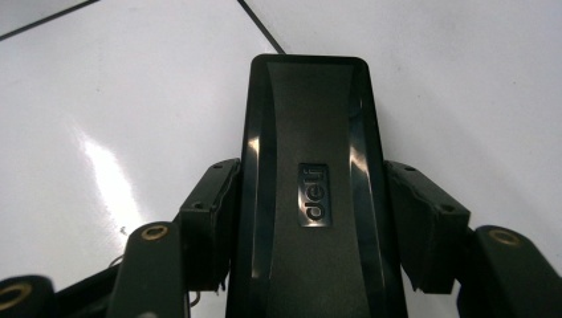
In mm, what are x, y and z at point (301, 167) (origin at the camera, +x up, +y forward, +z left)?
(-3, 82, -6)

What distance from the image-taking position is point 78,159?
13.7 cm

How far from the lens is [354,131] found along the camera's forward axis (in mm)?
88

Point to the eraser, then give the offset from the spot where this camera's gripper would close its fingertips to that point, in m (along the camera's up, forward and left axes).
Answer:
[308,192], offset (-0.003, -0.033, 0.001)

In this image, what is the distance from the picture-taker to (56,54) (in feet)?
0.518

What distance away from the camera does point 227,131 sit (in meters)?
0.141

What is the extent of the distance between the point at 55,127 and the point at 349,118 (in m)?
0.144

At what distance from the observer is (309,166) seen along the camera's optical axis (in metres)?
0.082

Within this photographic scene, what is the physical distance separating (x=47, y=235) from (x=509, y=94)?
23.6cm

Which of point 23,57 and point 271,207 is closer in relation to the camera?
point 271,207

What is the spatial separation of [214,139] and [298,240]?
81 millimetres

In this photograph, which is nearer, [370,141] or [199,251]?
[199,251]

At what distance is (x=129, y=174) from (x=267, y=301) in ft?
0.321

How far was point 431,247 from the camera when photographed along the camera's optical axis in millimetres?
65

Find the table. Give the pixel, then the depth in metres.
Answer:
(464, 80), 0.155 metres

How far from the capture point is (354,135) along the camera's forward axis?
0.087 metres

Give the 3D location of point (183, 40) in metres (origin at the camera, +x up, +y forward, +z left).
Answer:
(0.066, 0.160, 0.054)

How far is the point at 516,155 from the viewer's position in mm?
141

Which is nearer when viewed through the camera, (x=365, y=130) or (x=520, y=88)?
(x=365, y=130)
